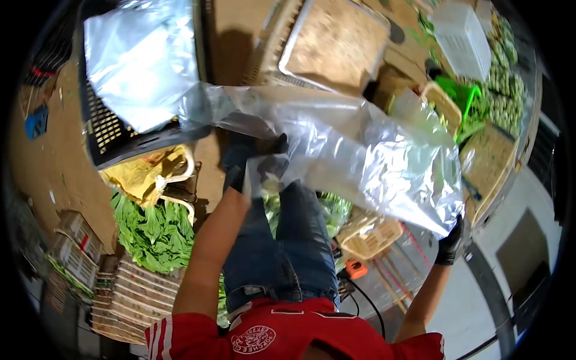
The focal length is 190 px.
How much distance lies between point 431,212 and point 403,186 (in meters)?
0.112

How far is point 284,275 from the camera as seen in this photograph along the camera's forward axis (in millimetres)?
379

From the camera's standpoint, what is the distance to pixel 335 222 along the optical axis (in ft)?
3.969

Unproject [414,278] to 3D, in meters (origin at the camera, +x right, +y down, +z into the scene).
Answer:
(1.606, 1.221, 1.635)

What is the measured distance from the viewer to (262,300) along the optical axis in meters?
0.335

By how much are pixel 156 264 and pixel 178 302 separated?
88.9 cm

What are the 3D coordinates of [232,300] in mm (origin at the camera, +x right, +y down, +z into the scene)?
(-128, 292, 363)

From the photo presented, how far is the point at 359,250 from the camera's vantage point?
5.264 ft

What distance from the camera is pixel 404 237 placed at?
6.125 ft

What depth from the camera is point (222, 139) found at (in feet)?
3.518

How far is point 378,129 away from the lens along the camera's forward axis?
291mm

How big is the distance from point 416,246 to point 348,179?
2.136 m

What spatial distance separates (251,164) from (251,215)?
0.270 meters

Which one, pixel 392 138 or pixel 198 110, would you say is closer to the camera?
pixel 392 138

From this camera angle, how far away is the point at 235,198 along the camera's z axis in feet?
1.140

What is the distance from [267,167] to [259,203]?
0.311 metres

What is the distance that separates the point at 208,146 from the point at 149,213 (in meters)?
0.525

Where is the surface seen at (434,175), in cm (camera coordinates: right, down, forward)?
(31.6, -0.9, 29.9)

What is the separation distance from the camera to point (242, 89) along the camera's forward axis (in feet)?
1.140
